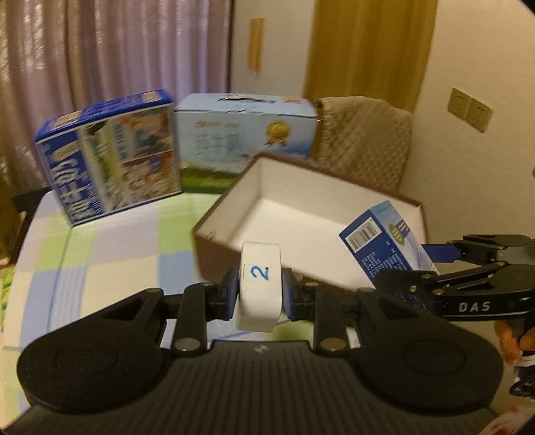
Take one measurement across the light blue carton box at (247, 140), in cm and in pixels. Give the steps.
True span ≈ 26.6 cm
Edges: (178, 140), (313, 140)
Span in pixels = 313 - 178 = 135 px
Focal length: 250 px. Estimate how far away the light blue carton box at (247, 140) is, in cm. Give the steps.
Depth = focal length · true span / span in pixels = 250 · 26.6 / 135 = 49.3 cm
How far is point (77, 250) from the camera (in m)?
0.399
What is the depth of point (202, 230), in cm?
34.4
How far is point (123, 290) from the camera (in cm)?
35.8
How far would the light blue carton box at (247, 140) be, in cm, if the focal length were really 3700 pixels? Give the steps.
Depth = focal length · true span / span in pixels = 3700 · 26.6 / 135 = 729.0 cm
